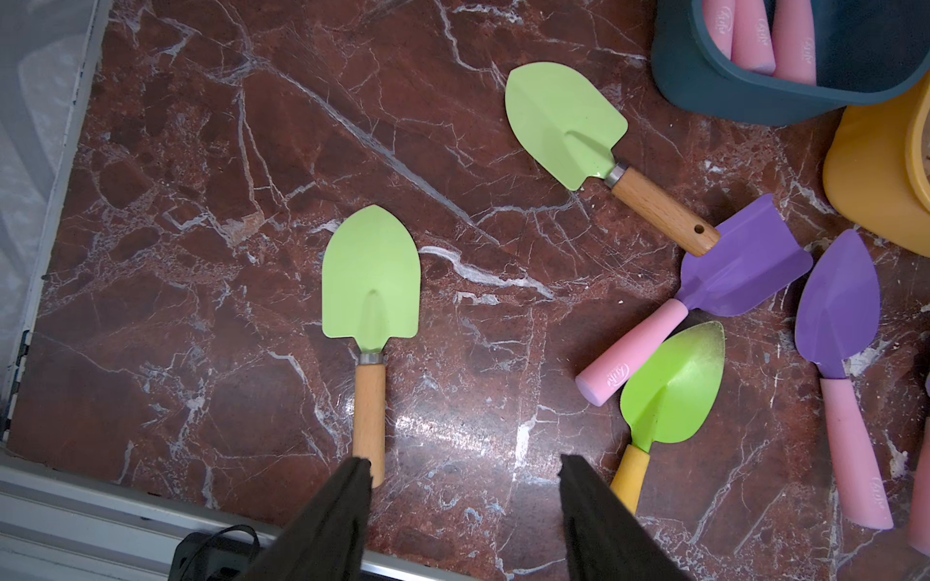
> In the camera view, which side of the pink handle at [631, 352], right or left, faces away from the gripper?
right
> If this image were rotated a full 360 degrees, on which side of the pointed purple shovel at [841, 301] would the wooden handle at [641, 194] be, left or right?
left
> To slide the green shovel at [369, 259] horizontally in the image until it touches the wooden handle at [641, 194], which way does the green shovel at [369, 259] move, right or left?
right
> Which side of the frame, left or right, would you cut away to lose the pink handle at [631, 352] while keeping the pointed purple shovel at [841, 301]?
left
